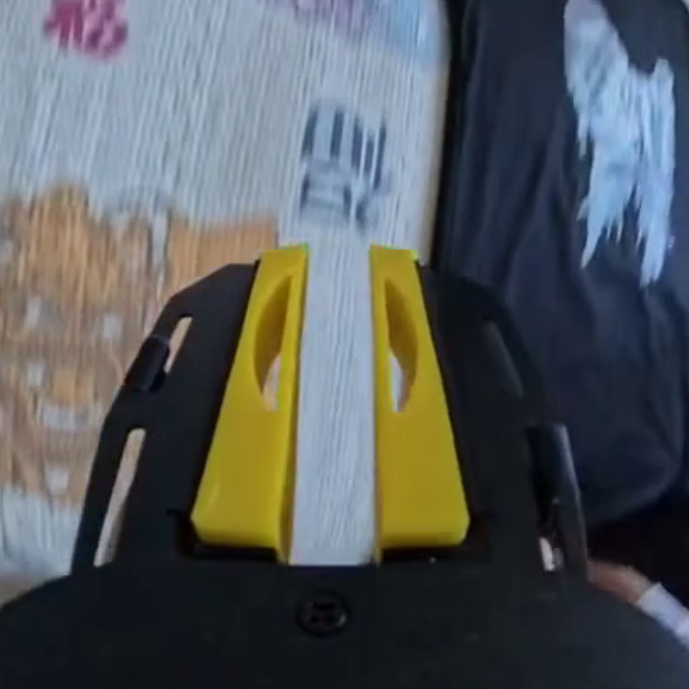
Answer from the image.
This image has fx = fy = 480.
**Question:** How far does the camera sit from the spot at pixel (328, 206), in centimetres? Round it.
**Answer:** 27 centimetres

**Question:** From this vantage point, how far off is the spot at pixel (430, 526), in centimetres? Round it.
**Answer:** 7 centimetres

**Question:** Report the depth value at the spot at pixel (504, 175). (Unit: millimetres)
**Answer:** 333 millimetres

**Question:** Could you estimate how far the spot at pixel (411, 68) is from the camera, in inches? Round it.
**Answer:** 11 inches

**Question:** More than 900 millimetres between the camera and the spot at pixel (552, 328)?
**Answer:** no

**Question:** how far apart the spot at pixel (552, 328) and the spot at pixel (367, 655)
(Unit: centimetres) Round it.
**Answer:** 39 centimetres

